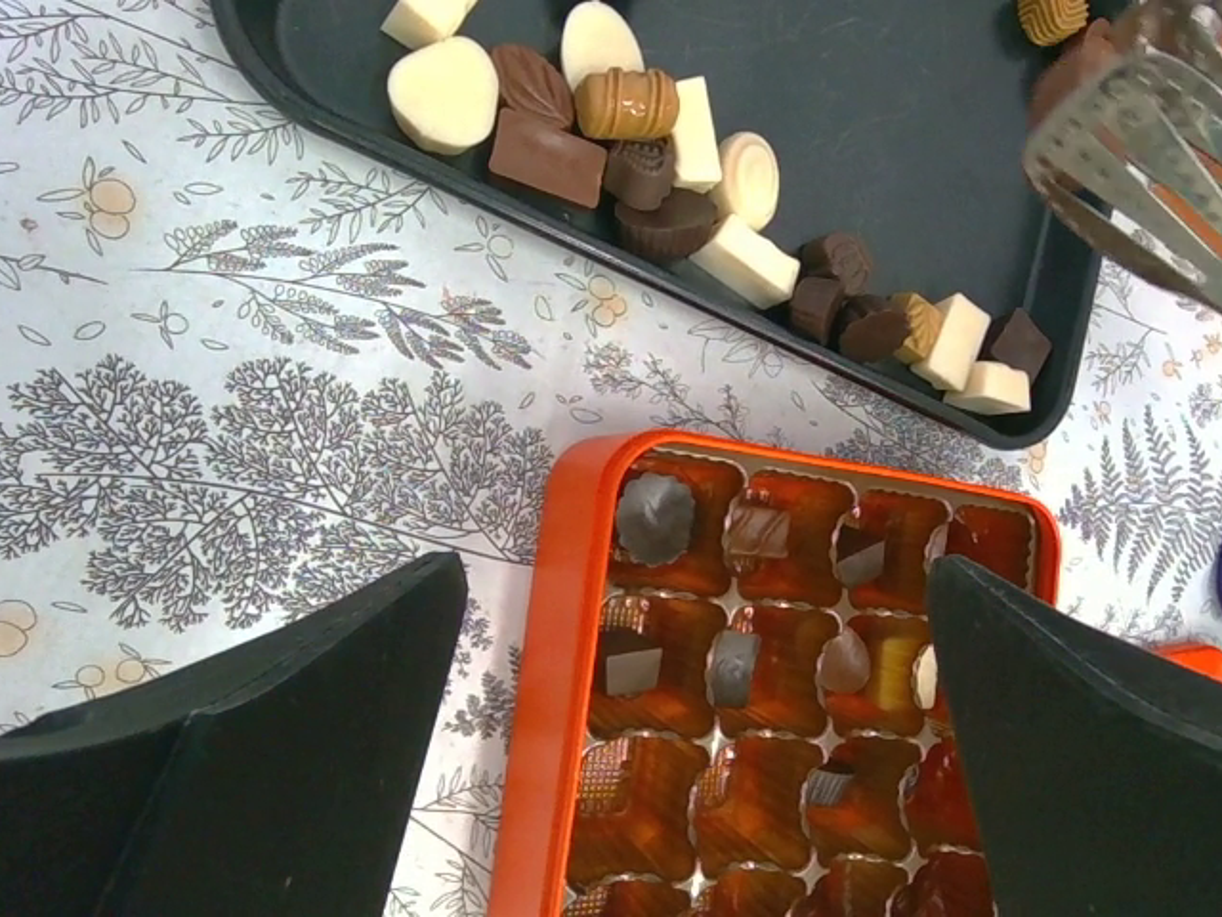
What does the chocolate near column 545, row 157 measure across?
0.8 in
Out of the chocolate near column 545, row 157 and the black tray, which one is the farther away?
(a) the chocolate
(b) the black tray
b
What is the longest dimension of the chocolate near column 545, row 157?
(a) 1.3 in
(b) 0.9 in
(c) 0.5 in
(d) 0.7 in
a
